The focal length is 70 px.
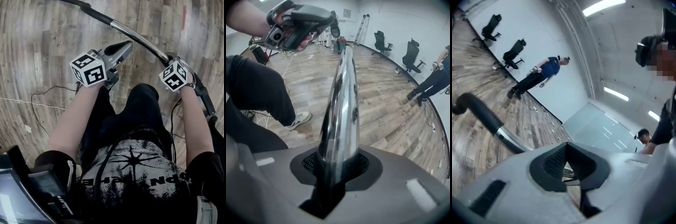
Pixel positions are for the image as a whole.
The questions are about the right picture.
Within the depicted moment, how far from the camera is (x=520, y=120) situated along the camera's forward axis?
101.3 centimetres

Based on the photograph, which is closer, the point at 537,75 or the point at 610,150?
the point at 537,75

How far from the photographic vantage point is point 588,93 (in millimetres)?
4192

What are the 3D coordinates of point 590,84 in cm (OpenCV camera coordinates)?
(141.0, -146.2, 324.4)

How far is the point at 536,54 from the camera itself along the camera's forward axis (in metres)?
1.867

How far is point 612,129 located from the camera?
8.784ft

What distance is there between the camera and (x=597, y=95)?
4072mm

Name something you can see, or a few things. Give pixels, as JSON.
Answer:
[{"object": "tube", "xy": [508, 135]}]

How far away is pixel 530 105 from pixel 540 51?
2017 millimetres

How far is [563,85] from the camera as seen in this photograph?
311.1 centimetres

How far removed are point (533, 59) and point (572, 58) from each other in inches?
65.37

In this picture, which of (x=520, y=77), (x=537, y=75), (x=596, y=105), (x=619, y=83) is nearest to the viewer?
(x=537, y=75)

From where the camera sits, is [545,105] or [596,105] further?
[596,105]

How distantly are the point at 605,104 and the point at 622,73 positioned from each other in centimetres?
192.2

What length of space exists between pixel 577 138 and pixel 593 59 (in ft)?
13.279

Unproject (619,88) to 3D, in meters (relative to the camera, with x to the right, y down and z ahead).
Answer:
(2.716, -1.146, 2.581)

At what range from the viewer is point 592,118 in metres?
3.525

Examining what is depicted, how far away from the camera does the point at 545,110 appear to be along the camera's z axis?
3278 millimetres
